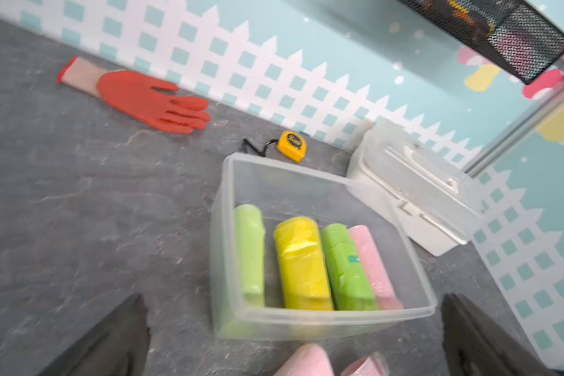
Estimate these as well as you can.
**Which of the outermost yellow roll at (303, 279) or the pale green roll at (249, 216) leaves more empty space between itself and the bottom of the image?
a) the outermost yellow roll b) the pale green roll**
b) the pale green roll

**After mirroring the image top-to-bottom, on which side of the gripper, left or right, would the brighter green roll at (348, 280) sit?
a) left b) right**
b) right

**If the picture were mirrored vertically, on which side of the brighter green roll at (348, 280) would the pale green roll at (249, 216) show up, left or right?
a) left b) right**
a) left

